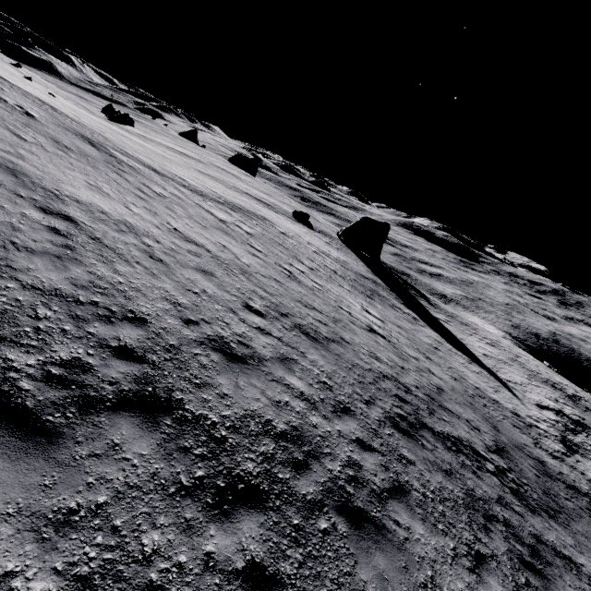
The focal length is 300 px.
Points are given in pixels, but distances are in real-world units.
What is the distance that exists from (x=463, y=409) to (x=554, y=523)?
15.3 feet

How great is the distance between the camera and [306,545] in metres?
4.68

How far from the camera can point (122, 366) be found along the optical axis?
5363 millimetres

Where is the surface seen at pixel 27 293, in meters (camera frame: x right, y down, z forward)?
(-4.91, -0.04, 5.41)

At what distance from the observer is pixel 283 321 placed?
34.6 ft

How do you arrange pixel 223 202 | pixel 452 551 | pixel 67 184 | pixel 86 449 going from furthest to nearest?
pixel 223 202
pixel 67 184
pixel 452 551
pixel 86 449

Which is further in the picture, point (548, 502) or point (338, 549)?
point (548, 502)

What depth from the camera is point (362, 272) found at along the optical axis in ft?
108

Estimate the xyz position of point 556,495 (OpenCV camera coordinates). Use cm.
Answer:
(1109, 850, 1256)

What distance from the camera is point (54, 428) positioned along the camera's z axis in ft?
13.1

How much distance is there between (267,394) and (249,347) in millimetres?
1554

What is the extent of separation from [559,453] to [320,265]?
18781mm

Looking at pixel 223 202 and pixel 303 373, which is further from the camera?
pixel 223 202

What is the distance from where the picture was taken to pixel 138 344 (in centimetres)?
595

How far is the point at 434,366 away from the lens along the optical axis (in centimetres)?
1753

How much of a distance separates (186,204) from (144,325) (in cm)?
1081

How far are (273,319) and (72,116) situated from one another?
64.4 feet

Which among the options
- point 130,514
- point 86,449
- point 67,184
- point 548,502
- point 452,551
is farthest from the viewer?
point 548,502

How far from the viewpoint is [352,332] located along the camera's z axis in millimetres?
13750

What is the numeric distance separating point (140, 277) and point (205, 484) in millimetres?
5390

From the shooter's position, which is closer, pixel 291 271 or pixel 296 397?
pixel 296 397

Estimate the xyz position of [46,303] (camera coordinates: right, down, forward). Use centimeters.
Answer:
(-463, 15, 550)

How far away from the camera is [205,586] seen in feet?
11.9
